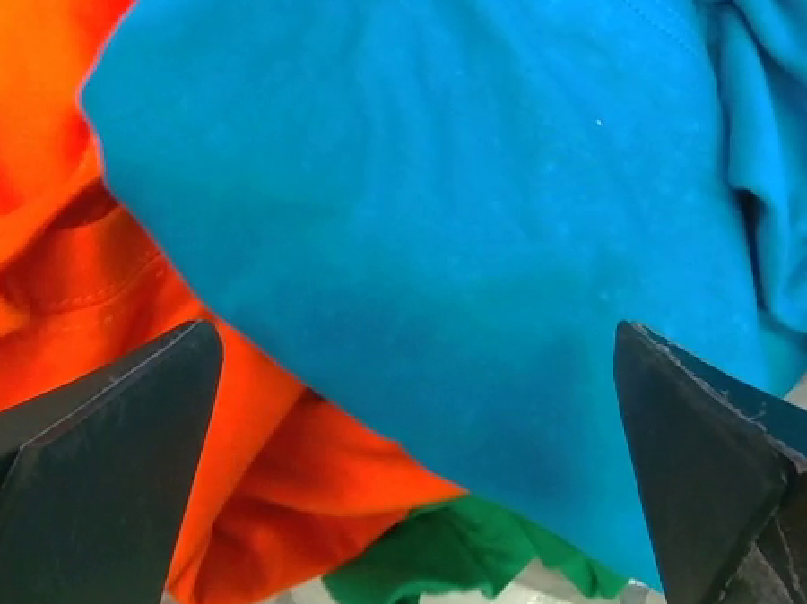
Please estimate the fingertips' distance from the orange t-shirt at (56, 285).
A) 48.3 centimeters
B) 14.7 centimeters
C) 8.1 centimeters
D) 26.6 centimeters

C

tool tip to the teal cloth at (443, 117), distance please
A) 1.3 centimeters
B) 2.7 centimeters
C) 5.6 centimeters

C

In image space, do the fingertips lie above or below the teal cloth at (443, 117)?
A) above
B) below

B

